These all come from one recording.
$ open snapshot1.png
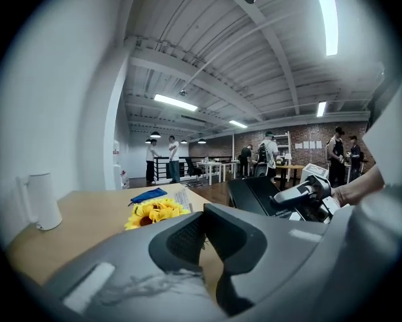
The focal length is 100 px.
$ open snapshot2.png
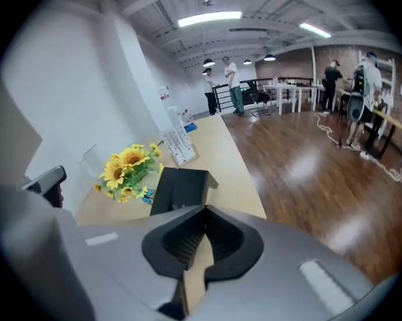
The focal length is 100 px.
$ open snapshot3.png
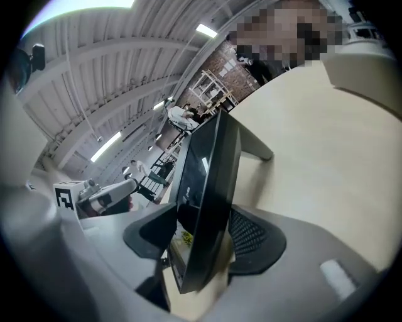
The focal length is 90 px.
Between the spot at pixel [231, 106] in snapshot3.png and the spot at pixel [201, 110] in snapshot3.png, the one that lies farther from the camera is the spot at pixel [201, 110] in snapshot3.png.
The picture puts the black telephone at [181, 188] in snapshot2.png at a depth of 0.18m.
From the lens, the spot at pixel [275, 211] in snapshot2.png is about 0.72m away.
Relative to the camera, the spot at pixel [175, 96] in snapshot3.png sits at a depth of 4.47m.
